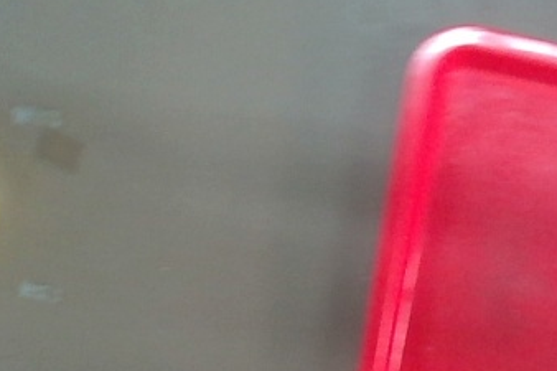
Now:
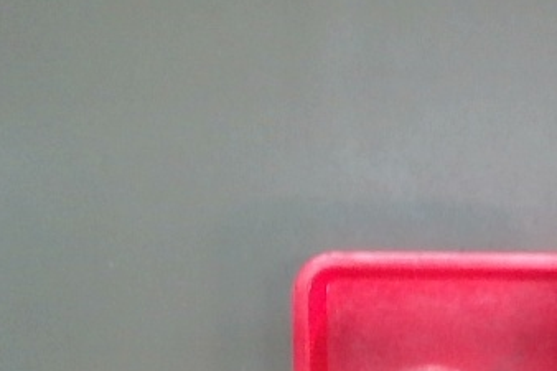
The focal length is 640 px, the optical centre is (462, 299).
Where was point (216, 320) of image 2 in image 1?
[297, 90]
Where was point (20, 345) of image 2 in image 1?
[38, 72]
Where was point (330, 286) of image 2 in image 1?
[457, 73]
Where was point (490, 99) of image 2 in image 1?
out of view
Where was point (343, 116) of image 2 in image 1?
out of view
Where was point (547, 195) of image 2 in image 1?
out of view
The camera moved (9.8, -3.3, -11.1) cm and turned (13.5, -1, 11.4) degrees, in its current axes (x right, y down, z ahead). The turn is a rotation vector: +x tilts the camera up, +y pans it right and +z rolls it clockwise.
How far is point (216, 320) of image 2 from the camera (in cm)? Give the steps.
Match in image 1: (297, 90)
Lens distortion: small
Without the rotation = (297, 90) rotated by (-13.5, 1, -11.4) degrees = (294, 281)
Shift in x = 294 - 216 = 78 px
Pixels from centre = 294 - 462 = -168 px
Depth = (focal length × move right - pixels from centre × move ahead) / shift = (640 × 9.8 - (-168) × (-11.1)) / 78 = (6272 - 1864.8) / 78 = 4407.2 / 78 = 56.5 cm
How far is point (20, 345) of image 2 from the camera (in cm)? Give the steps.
Match in image 1: (38, 72)
Lens distortion: too large to triangulate
Depth ≈ 56.9 cm
